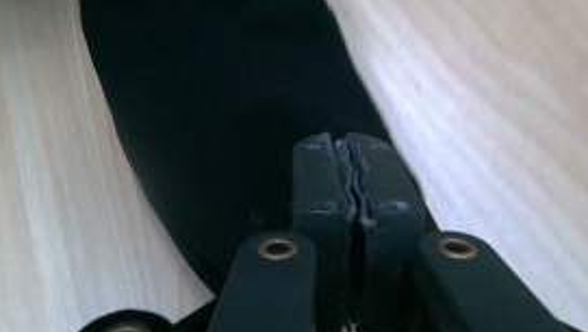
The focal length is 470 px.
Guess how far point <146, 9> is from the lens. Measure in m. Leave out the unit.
0.19
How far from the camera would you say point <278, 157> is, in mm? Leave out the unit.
150
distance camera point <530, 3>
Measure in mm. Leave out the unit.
166
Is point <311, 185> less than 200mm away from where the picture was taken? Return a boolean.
True
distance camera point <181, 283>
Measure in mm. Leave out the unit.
143
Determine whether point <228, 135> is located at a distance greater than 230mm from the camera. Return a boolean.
False
